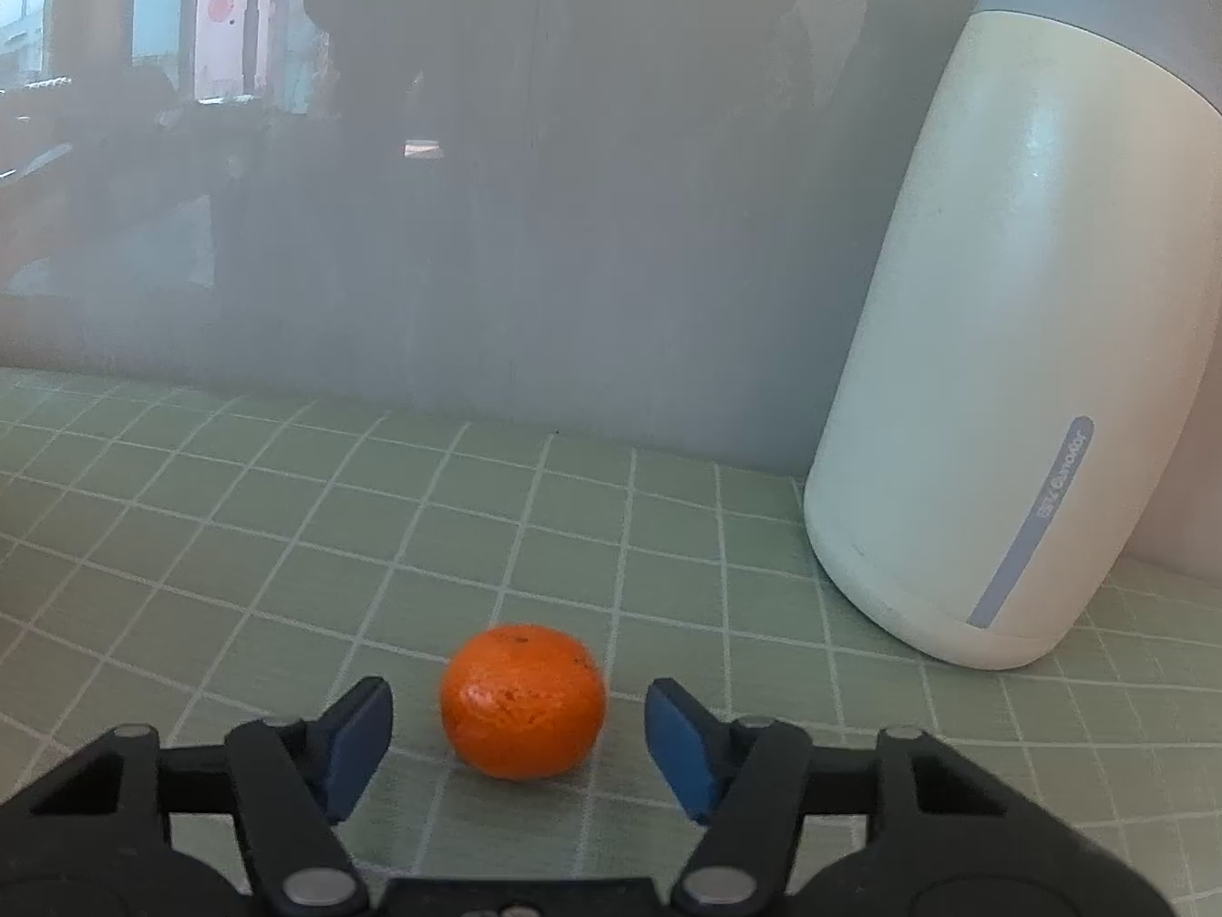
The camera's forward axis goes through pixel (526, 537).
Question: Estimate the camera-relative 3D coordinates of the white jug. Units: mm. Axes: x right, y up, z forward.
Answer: (145, 52, 150)

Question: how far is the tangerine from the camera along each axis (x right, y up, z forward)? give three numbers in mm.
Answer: (0, -39, 150)

